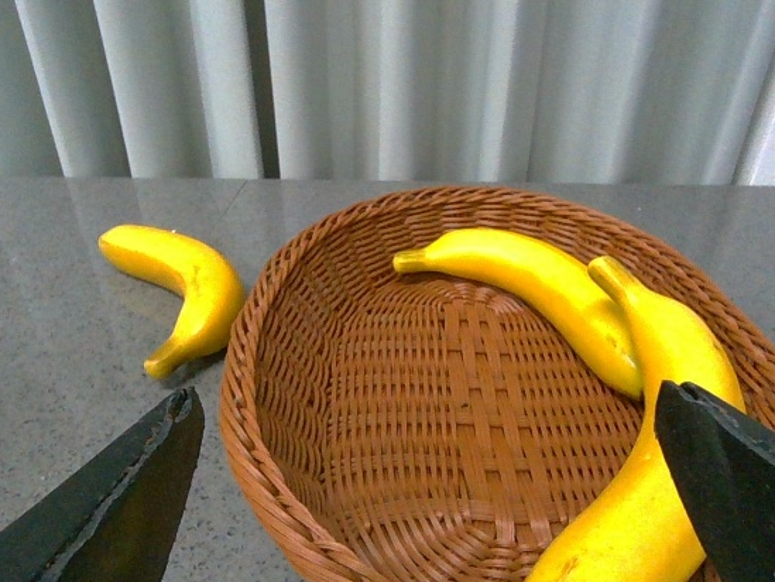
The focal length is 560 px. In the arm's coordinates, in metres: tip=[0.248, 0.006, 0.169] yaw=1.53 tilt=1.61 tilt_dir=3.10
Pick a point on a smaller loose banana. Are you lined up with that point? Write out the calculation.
Smaller loose banana: pixel (181, 287)
Where the gripper would land if lowered straight down: below the picture
Gap right in the picture: about -0.141 m
Gap up in the picture: about 0.259 m
Picture right, in the arm's axes = (cos(yaw), sin(yaw)) = (cos(1.53), sin(1.53)) = (0.041, 0.999)
Picture up, in the arm's axes = (-sin(yaw), cos(yaw)) = (-0.999, 0.041)
Move = gap right * picture right + gap up * picture up = -0.141 * (0.041, 0.999) + 0.259 * (-0.999, 0.041) = (-0.265, -0.130) m
Target = tip + move = (0.248, 0.006) + (-0.265, -0.130) = (-0.017, -0.124) m
Length of the move = sqrt((-0.265)^2 + (-0.130)^2) = 0.295 m
Lined up (within 0.02 m)? 0.295 >= 0.02, so no
